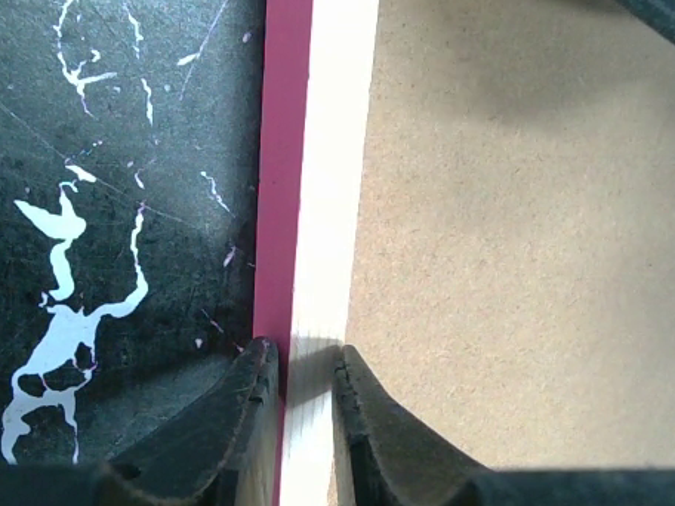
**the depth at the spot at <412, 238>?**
0.160 m

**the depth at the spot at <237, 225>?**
0.145 m

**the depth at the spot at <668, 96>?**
0.197 m

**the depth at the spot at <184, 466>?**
0.076 m

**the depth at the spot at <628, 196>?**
0.203 m

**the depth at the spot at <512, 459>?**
0.218 m

